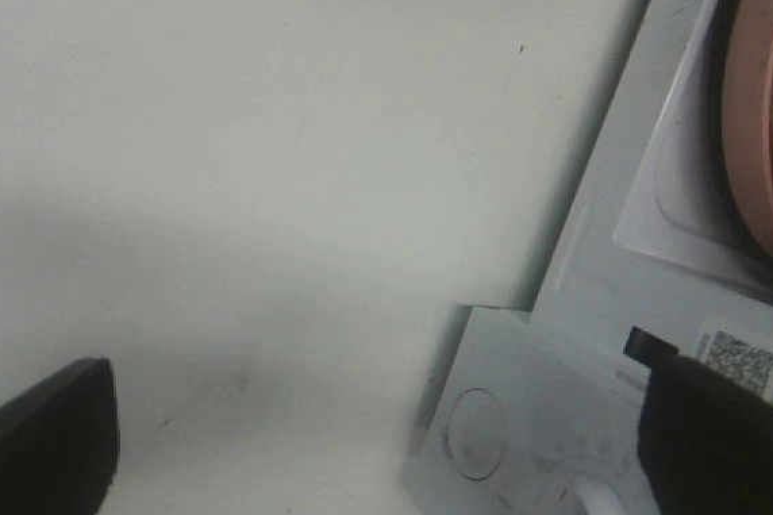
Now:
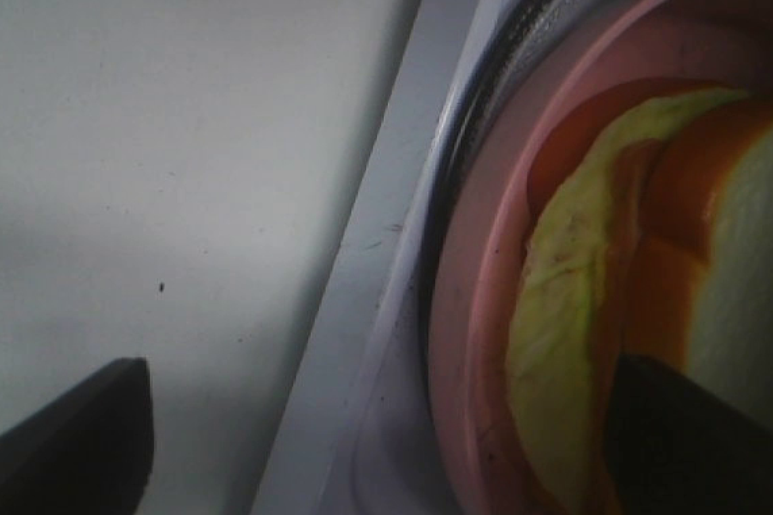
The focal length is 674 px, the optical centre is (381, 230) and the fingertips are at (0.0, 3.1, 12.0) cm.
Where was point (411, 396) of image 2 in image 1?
[697, 126]
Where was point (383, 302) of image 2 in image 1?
[690, 41]
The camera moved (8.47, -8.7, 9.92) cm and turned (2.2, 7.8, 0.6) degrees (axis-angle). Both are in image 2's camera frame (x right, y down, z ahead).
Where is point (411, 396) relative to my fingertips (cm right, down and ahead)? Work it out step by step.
Same point in image 1: (697, 126)
Lens distortion: small
With the camera's turn undone = (697, 126) rotated by (-2.2, -7.8, -0.6) degrees = (589, 154)
Disparity in y = 154 − 396 = -242 px
Pixels from centre = 154 − 230 = -76 px
Depth = (focal length × move down − pixels from centre × move ahead) ÷ disparity = (674 × (-8.7) − (-76) × 9.92) ÷ (-242) = (-5863.8 − (-753.92)) ÷ (-242) = -5109.88 ÷ (-242) = 21.1 cm
Right of the camera = (x − centre x) × depth ÷ focal length = (411 − 381) × 21.1 ÷ 674 = 0.9 cm
Down from the camera = (y − centre y) × depth ÷ focal length = (396 − 230) × 21.1 ÷ 674 = 5.2 cm
From the fingertips = (right, down, depth) − fingertips = (0.9, 5.2, 21.1) − (0.0, 3.1, 12.0) = (0.9, 2.1, 9.1) cm
Between the fingers? no
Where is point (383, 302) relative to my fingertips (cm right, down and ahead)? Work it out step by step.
Same point in image 1: (690, 41)
Lens distortion: small
With the camera's turn undone = (690, 41) rotated by (-2.2, -7.8, -0.6) degrees = (581, 75)
Disparity in y = 75 − 302 = -227 px
Pixels from centre = 75 − 230 = -155 px
Depth = (focal length × move down − pixels from centre × move ahead) ÷ disparity = (674 × (-8.7) − (-155) × 9.92) ÷ (-227) = (-5863.8 − (-1537.6)) ÷ (-227) = -4326.2 ÷ (-227) = 19.1 cm
Right of the camera = (x − centre x) × depth ÷ focal length = (383 − 381) × 19.1 ÷ 674 = 0.1 cm
Down from the camera = (y − centre y) × depth ÷ focal length = (302 − 230) × 19.1 ÷ 674 = 2.0 cm
From the fingertips = (right, down, depth) − fingertips = (0.1, 2.0, 19.1) − (0.0, 3.1, 12.0) = (0.1, -1.1, 7.1) cm
Between the fingers? no
